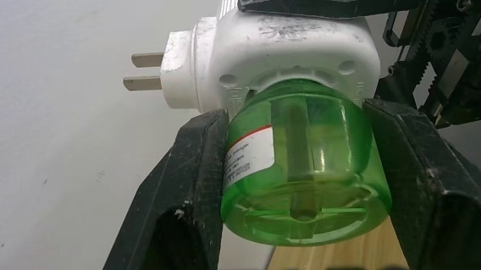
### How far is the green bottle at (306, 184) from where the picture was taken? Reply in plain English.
The green bottle at (306, 184) sits 7.0 cm from the camera.

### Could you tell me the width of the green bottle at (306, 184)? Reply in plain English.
The width across the green bottle at (306, 184) works out to 3.7 cm.

